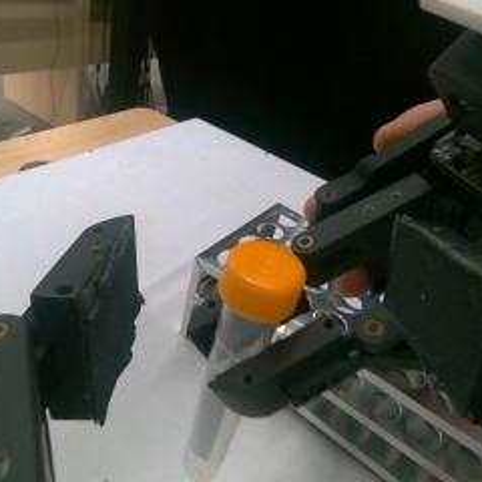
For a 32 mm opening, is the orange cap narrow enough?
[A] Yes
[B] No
[A] Yes
